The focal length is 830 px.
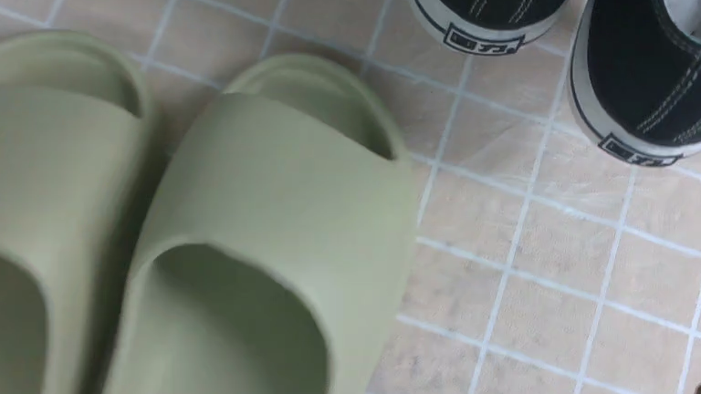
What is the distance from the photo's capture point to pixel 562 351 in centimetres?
37.8

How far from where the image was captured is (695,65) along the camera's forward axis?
0.846ft

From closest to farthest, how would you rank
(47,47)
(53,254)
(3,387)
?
1. (53,254)
2. (3,387)
3. (47,47)

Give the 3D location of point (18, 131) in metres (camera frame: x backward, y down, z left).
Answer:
(-0.330, -0.024, 0.125)

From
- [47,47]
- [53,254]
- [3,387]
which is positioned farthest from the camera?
[47,47]

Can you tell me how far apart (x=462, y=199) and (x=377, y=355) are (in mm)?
90

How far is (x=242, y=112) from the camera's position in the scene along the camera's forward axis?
13.60 inches

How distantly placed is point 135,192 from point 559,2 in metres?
0.185

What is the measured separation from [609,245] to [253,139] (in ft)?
0.591

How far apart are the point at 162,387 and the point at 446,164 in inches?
6.50

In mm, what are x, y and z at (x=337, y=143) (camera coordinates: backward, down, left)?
(-348, -22, 5)

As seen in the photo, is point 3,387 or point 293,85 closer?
point 3,387

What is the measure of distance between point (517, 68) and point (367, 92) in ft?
0.277

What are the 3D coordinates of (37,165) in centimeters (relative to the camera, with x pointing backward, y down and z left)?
(-32.1, -1.1, 11.6)

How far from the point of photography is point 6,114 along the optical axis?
33.5 centimetres

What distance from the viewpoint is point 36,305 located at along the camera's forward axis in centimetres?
35.3

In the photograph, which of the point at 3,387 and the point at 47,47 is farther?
the point at 47,47

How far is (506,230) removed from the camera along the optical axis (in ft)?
1.289

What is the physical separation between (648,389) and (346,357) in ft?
0.507

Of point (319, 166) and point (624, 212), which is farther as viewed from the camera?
point (624, 212)

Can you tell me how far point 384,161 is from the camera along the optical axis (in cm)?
36.0

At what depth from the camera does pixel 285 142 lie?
13.28 inches

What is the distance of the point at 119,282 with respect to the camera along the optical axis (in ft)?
1.131
